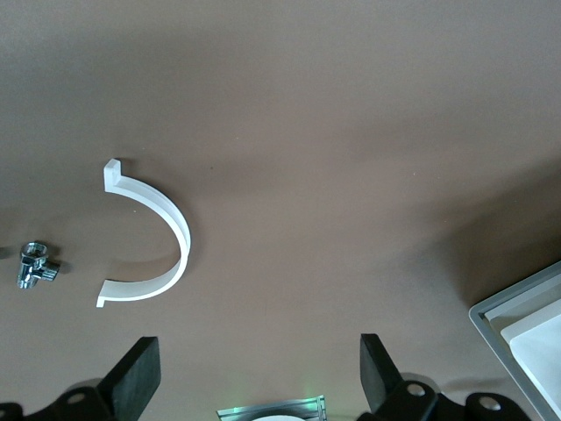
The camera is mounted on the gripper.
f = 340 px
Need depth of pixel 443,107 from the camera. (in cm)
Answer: 33.3
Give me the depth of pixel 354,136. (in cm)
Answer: 34.2
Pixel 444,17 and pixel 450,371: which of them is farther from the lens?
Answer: pixel 450,371
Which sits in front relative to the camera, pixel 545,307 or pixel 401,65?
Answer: pixel 401,65
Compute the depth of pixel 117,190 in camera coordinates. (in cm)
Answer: 32.9
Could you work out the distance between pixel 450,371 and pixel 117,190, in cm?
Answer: 60.9
